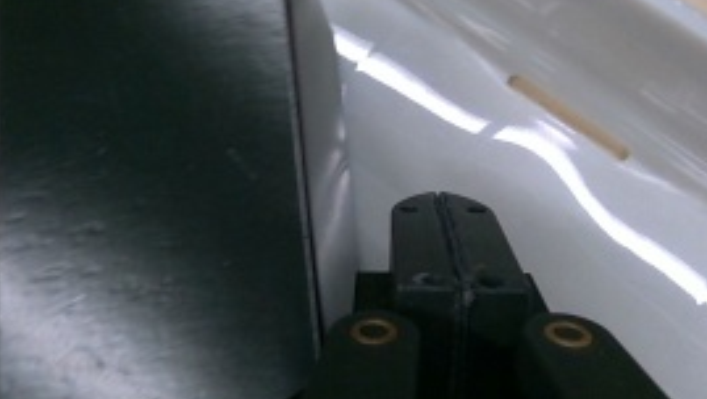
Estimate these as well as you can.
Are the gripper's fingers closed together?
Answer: Yes, they are closed.
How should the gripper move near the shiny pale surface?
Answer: Slowly, to avoid scratching it.
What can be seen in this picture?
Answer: A closed black gripper points toward a glossy pale surface with bright reflections, next to a large dark flat-topped object, with a thin tan stick-like shape at the upper right.
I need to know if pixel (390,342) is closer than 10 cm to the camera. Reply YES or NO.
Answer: YES.
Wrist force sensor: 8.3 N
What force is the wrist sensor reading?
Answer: 8.3 N
